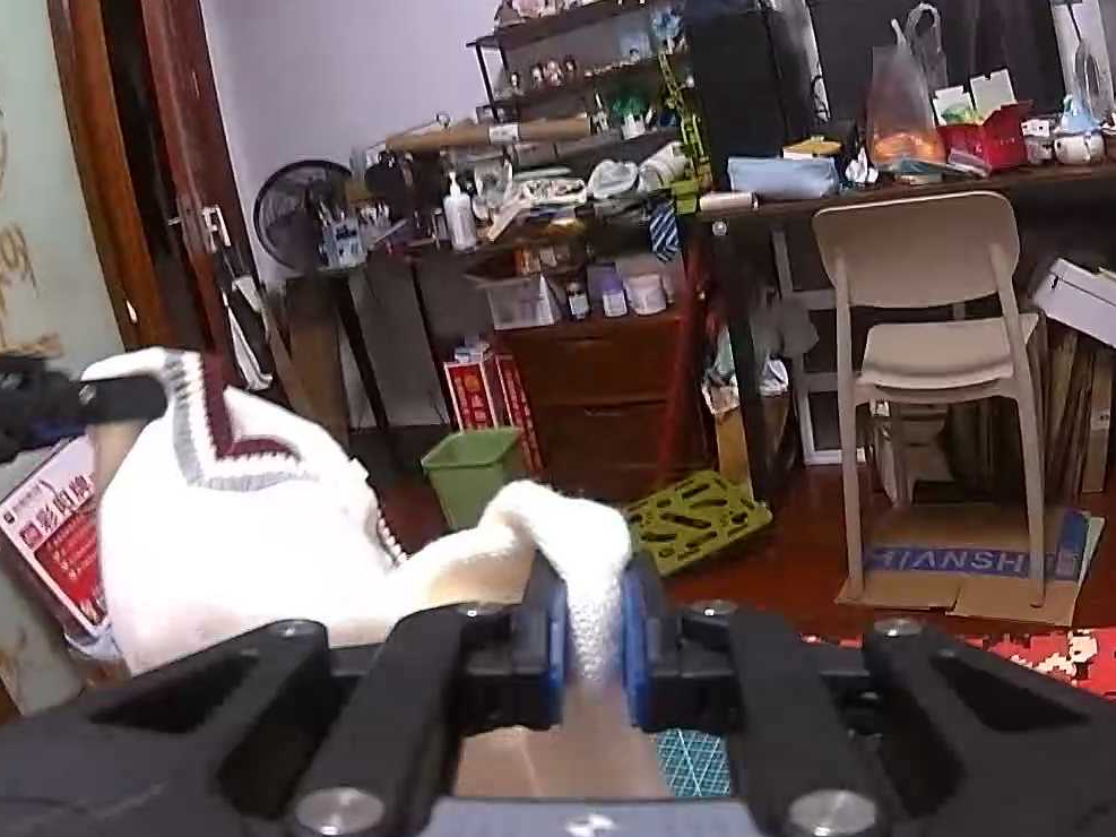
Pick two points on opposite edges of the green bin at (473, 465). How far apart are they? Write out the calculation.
True size ≈ 24.1 cm
Edges: (436, 491), (522, 453)
Apparent size = √((522 - 436)² + (491 - 453)²) = 94 px
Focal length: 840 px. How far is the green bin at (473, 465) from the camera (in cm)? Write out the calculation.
Distance = focal length × true size / apparent size = 840 × 24.1 / 94 = 215.4 cm
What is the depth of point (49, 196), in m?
1.605
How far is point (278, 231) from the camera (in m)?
2.582
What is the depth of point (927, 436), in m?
1.785
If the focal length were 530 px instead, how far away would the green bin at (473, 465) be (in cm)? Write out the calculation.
Distance = focal length × true size / apparent size = 530 × 24.1 / 94 = 135.9 cm
